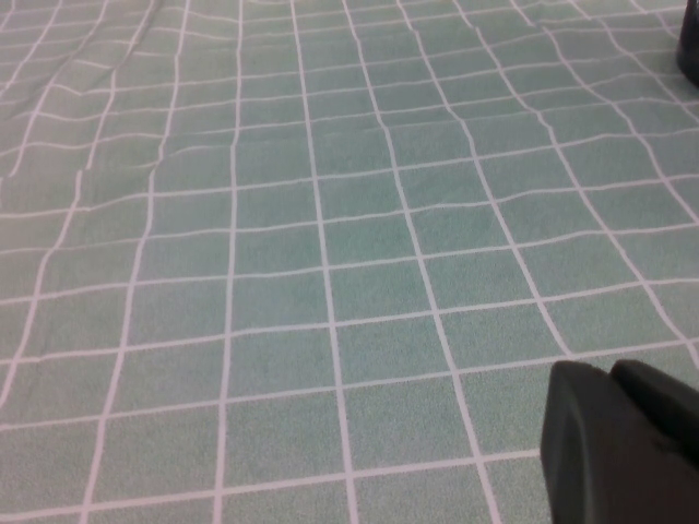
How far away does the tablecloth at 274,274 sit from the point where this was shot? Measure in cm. That's 33 centimetres.
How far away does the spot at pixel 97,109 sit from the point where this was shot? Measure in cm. That's 46 centimetres.
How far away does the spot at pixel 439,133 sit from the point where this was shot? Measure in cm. That's 41 centimetres.
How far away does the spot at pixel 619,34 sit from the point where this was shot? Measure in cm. That's 51 centimetres.
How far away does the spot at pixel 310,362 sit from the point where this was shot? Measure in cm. That's 28 centimetres.
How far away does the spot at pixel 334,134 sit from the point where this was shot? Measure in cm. That's 42 centimetres.
